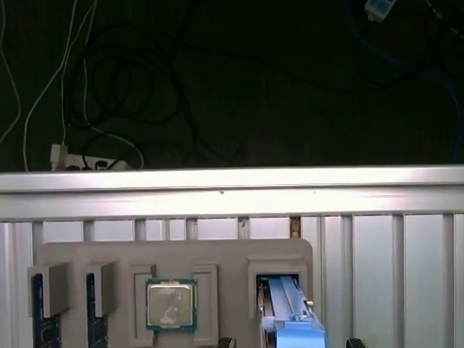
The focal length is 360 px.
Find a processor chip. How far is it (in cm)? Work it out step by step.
Position in the image: (172, 298)
Edge pixels: (171, 280), (171, 330)
Apparent size = 330 − 280 = 50 px
Physical size ≈ 3.7 cm
Depth = focal length × physical size / apparent size = 360 × 3.7 / 50 = 26.6 cm
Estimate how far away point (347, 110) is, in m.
1.09
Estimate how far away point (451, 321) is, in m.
0.28
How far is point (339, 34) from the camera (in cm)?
108.7
